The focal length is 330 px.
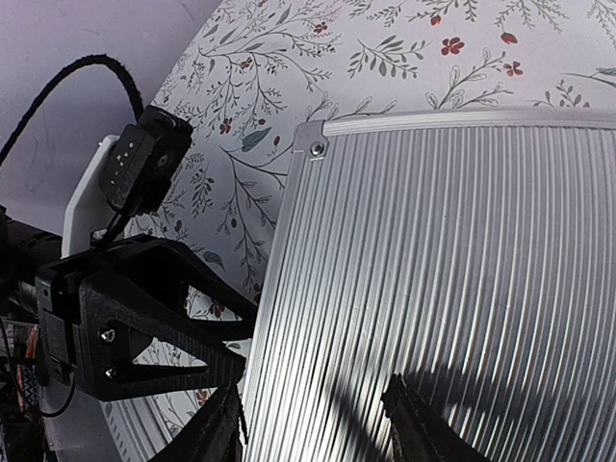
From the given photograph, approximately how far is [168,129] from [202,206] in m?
0.147

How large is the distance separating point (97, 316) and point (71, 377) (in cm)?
5.4

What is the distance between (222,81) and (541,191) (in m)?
0.325

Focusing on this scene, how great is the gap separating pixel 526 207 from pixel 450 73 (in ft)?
0.425

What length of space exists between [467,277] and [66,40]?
0.566 meters

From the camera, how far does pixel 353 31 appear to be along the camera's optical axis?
9.09 inches

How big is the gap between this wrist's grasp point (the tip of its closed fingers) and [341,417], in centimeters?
2.0

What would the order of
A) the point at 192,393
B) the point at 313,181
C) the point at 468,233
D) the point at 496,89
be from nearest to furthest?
1. the point at 468,233
2. the point at 313,181
3. the point at 496,89
4. the point at 192,393

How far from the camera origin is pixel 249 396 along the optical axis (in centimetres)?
12.6

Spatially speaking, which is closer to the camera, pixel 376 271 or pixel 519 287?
pixel 519 287

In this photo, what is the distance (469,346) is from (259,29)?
356 millimetres

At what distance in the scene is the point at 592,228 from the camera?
71mm

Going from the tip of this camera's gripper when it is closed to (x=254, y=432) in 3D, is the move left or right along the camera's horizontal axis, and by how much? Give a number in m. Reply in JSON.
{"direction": "left", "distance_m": 0.025}

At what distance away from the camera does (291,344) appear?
0.399ft

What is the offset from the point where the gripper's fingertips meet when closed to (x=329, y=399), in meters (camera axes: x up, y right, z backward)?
(-0.009, 0.006, -0.014)

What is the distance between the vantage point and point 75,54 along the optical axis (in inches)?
14.27

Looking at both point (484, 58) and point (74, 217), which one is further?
point (484, 58)

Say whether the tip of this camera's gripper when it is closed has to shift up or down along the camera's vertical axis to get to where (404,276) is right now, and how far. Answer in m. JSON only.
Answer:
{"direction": "up", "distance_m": 0.037}

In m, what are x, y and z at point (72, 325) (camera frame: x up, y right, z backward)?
(-0.043, -0.106, -0.117)

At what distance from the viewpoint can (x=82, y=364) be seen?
0.385ft

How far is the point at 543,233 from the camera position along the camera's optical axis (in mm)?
80

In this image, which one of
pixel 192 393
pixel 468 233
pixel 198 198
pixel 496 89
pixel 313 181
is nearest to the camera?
pixel 468 233

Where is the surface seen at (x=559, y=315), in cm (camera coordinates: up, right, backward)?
(-2.4, 7.1, -7.3)

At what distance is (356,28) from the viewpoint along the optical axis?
230mm

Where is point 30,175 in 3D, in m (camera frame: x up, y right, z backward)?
(0.090, -0.471, -0.409)

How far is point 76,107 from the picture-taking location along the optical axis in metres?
0.408

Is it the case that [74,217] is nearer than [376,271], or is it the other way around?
[376,271]
